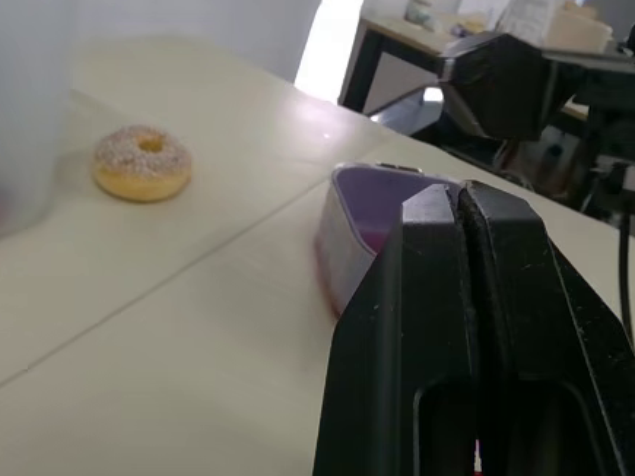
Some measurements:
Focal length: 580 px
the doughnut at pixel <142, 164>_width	0.08 metres
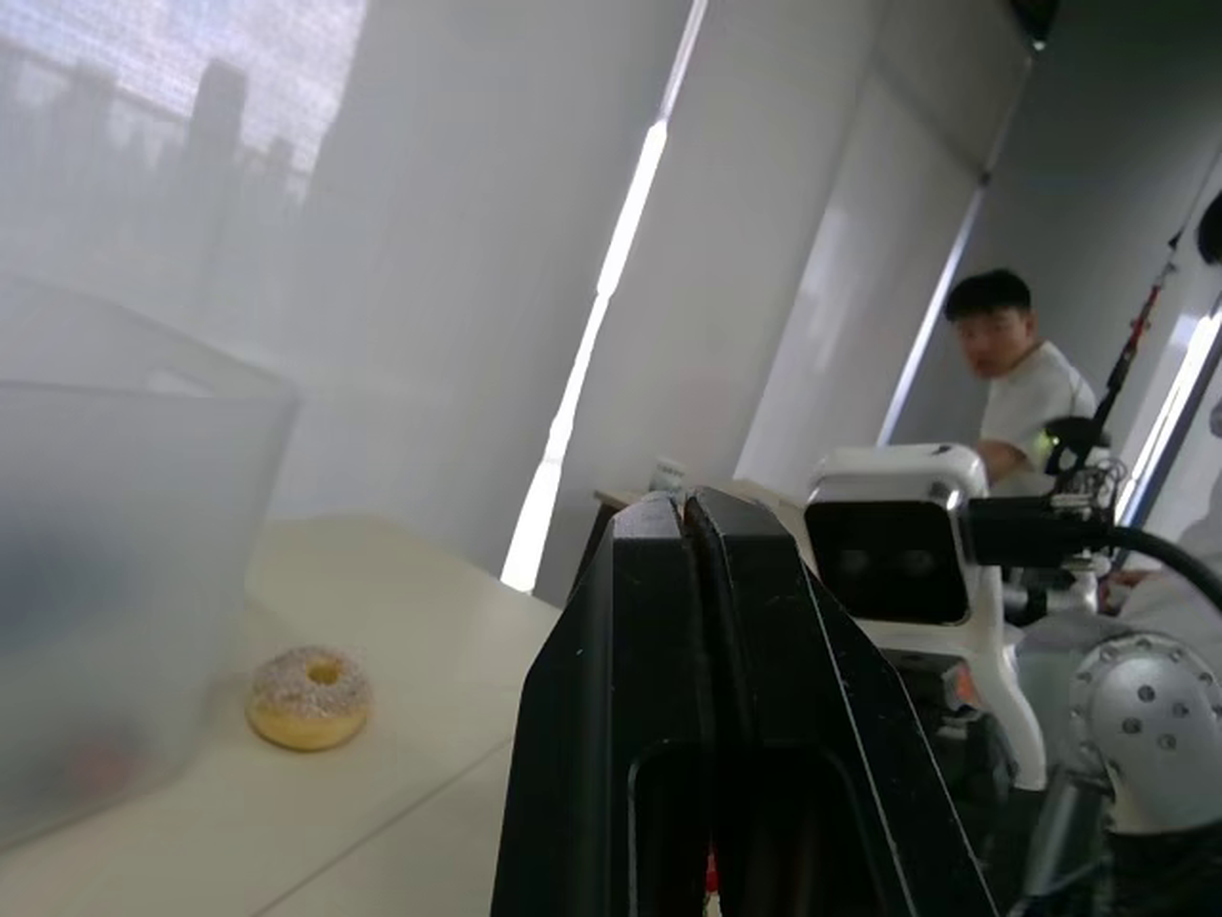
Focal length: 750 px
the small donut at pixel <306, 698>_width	0.08 metres
